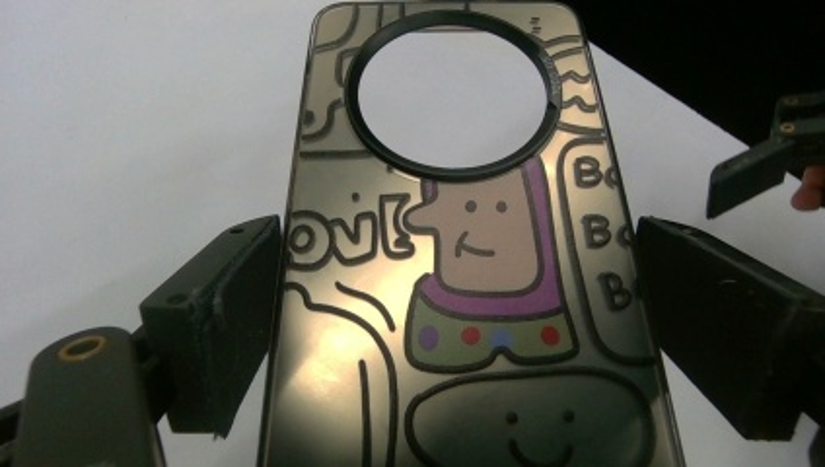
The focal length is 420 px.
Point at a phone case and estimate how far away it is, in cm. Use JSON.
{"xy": [466, 355], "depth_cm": 7.4}
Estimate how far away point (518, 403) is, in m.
0.071
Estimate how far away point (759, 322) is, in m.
0.065
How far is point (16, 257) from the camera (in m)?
0.152
